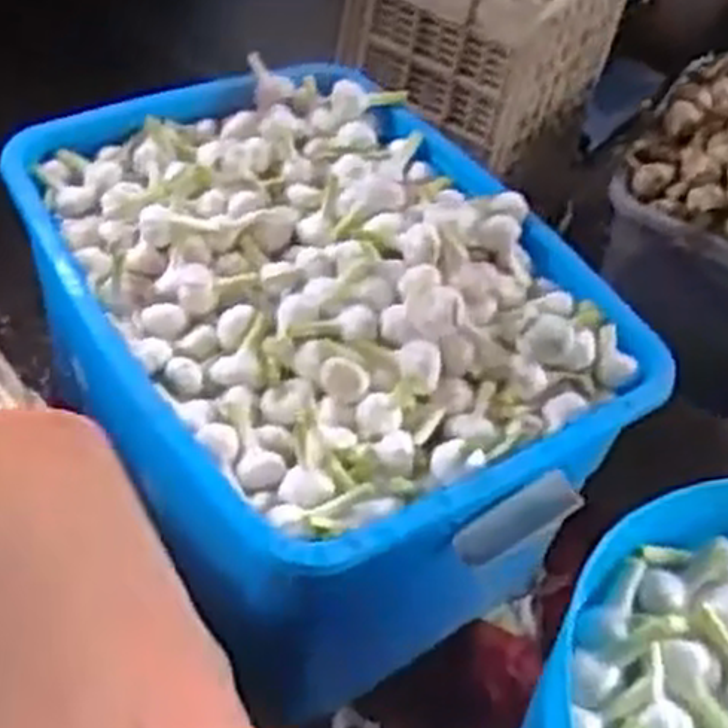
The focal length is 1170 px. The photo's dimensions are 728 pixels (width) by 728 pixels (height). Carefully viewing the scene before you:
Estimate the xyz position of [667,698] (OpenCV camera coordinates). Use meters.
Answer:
(0.239, 0.260, 0.974)

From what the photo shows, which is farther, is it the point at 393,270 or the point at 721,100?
the point at 721,100

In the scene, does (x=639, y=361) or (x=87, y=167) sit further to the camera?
(x=87, y=167)

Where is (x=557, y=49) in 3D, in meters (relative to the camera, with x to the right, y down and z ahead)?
(0.266, -0.430, 1.567)

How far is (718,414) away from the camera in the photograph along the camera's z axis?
1741 millimetres

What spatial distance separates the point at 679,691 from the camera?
983mm

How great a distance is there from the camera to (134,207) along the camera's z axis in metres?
1.306

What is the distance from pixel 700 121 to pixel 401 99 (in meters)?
0.445

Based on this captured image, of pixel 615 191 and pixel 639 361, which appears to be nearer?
pixel 639 361

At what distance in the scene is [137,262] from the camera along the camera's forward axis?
4.128 feet

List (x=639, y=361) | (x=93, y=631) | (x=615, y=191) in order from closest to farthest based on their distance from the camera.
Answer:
1. (x=93, y=631)
2. (x=639, y=361)
3. (x=615, y=191)

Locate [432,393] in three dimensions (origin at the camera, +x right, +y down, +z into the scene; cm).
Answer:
(6.6, 2.6, 114.8)

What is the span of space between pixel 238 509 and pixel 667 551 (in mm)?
382

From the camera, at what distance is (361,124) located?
4.786 ft

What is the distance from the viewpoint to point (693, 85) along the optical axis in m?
1.695

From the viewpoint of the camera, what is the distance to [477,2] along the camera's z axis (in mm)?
1511

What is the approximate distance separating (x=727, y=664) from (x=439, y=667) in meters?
0.411

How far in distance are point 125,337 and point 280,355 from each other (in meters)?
0.159

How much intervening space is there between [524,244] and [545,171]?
2.871 feet

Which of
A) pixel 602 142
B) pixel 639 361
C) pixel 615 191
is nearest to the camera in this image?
pixel 639 361

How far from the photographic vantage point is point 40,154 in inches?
52.41

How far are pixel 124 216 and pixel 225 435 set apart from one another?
0.344m

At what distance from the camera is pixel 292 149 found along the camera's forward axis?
1.400 meters
